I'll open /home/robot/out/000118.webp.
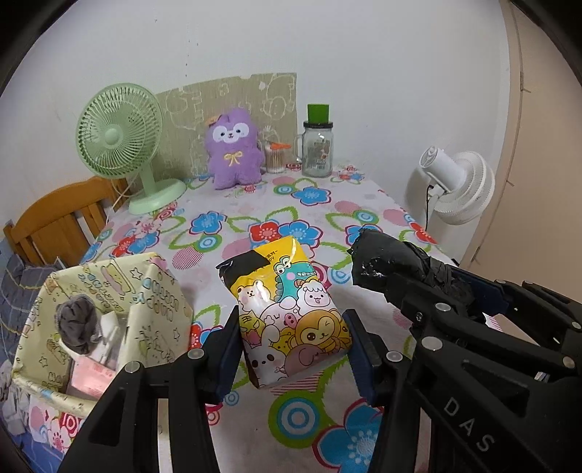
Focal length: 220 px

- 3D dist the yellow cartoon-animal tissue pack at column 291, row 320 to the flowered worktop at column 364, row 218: 32.9 cm
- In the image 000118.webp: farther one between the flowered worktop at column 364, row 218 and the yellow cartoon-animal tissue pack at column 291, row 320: The flowered worktop
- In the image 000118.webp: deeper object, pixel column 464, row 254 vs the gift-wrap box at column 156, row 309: Pixel column 464, row 254
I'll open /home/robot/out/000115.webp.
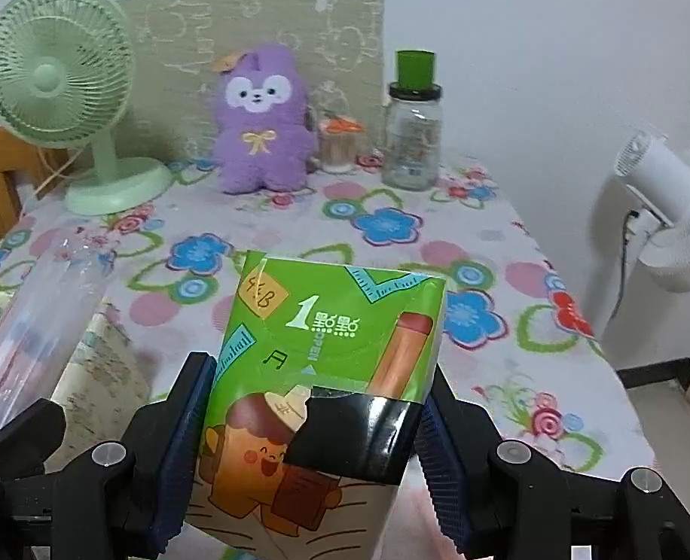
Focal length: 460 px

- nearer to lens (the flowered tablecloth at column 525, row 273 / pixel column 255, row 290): Pixel column 255, row 290
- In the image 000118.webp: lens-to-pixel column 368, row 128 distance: 61.0 cm
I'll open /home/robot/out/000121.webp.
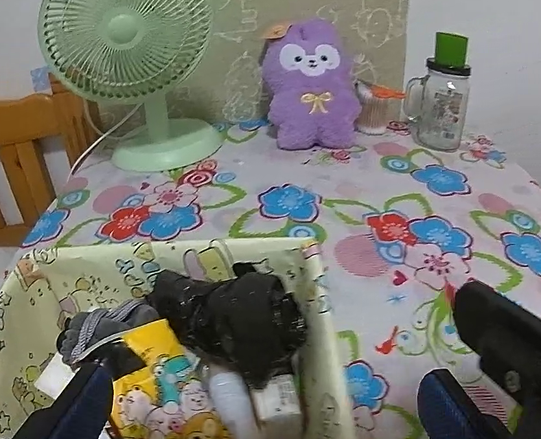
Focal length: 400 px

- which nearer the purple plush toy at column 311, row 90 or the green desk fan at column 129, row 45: The green desk fan
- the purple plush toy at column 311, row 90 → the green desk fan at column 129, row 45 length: 26.6 cm
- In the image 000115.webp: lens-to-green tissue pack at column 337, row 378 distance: 9.9 cm
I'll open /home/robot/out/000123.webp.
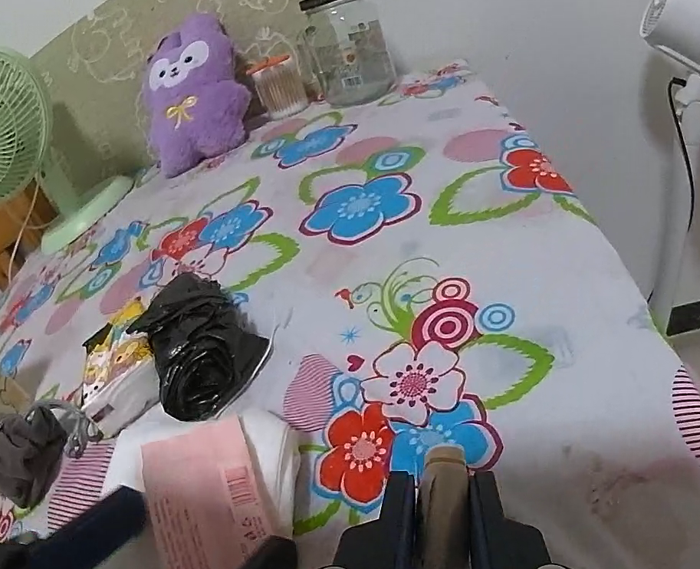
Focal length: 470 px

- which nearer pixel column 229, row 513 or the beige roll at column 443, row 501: The beige roll at column 443, row 501
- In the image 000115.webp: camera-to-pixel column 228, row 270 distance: 47.1 cm
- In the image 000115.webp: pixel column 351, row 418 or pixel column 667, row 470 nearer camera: Pixel column 351, row 418
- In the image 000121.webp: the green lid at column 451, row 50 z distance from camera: 51.5 cm
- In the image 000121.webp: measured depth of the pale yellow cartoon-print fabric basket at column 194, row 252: 23.7 cm
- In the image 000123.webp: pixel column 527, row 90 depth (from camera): 63.2 cm
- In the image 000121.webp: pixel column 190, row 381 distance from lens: 17.4 cm
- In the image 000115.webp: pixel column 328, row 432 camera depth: 9.4 cm
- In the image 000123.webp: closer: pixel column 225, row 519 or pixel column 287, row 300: Pixel column 225, row 519
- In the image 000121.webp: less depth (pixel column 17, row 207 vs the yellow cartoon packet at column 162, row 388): The yellow cartoon packet at column 162, row 388
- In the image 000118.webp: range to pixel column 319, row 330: 9.9 cm
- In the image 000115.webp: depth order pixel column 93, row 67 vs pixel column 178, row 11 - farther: Pixel column 178, row 11
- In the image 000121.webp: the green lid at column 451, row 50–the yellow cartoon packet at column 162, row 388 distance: 57.9 cm
